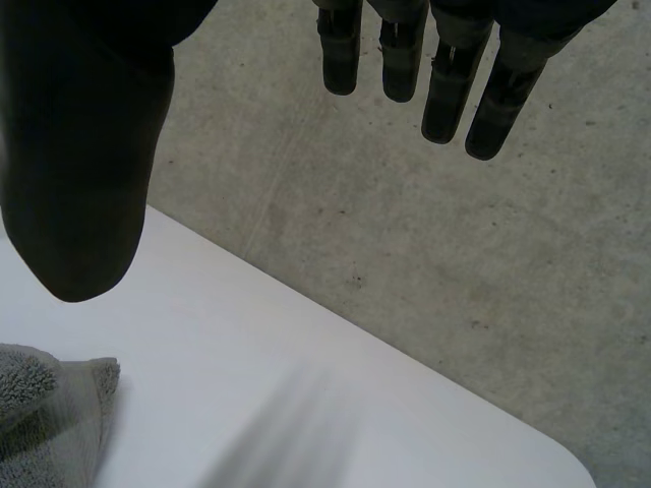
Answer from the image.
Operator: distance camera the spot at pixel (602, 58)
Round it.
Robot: From the lens, the spot at pixel (602, 58) is about 0.54 metres away.
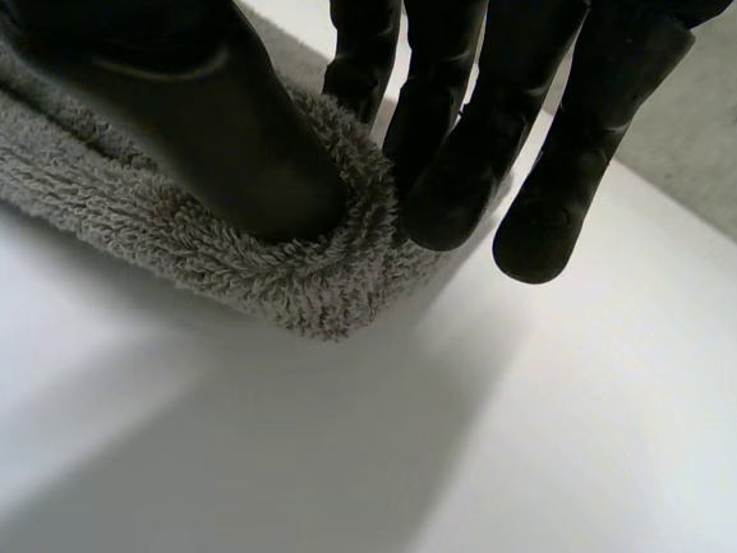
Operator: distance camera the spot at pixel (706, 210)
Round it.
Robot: From the lens, the spot at pixel (706, 210) is about 0.57 metres away.
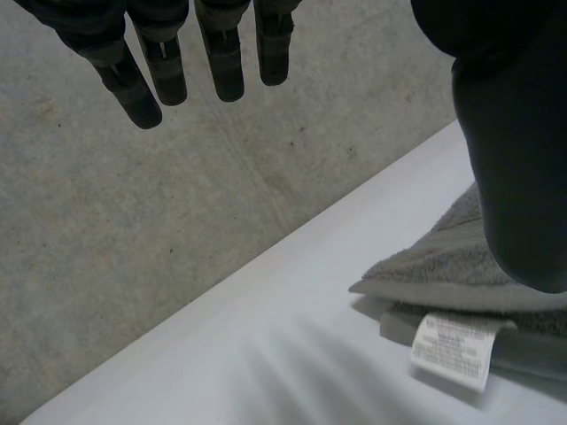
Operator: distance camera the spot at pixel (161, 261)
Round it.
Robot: From the lens, the spot at pixel (161, 261) is about 0.62 metres away.
